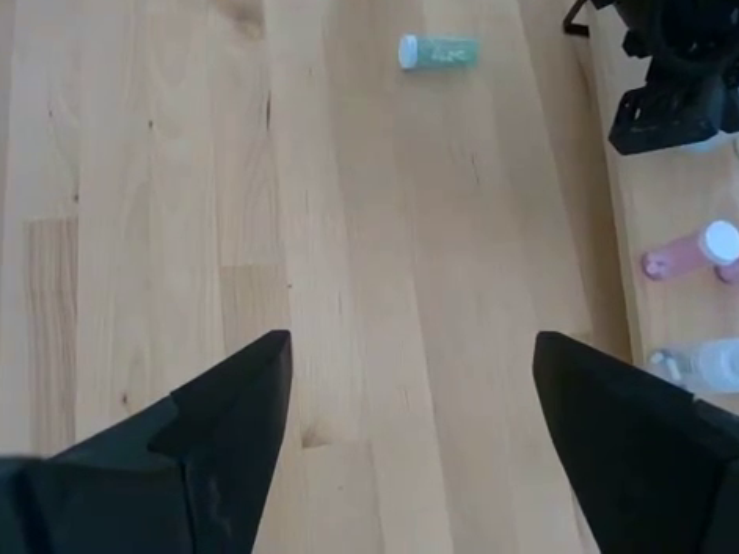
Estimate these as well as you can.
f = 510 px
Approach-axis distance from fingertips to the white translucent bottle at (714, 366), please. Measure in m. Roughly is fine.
0.17m.
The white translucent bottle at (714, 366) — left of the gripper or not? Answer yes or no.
No.
